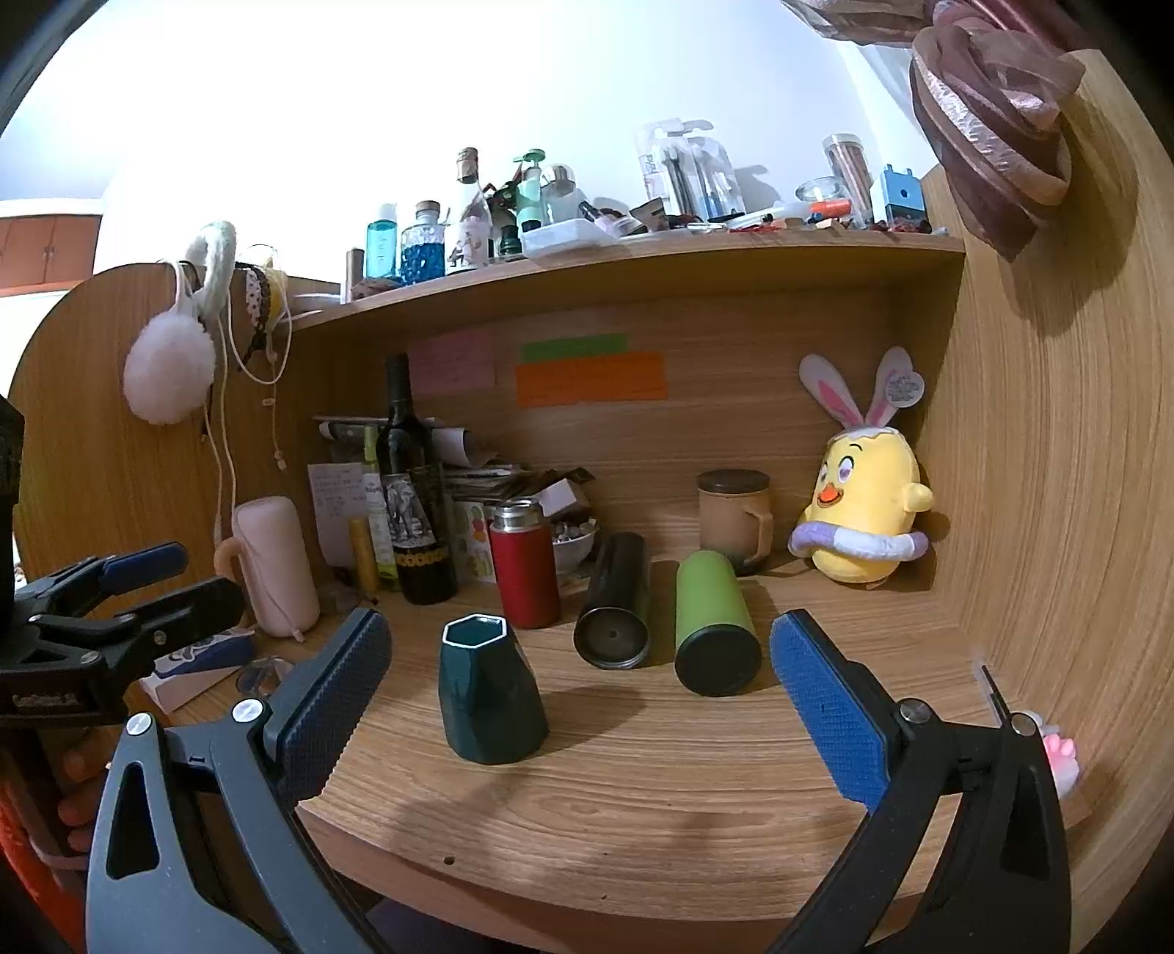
Query: If paper is unrolled rightward across the image from beyond both, which of the red flask at x=519, y=531 or the mug at x=735, y=498 vanishes under it second?
Result: The mug.
Query: From the camera's view, which of the two is not the leftmost: the green tumbler at x=719, y=654 or the red flask at x=519, y=531?
Result: The green tumbler.
Query: Moving straight from the camera at a steady speed, which of the mug at x=735, y=498 or the green tumbler at x=719, y=654 would be reached later?
Result: The mug.
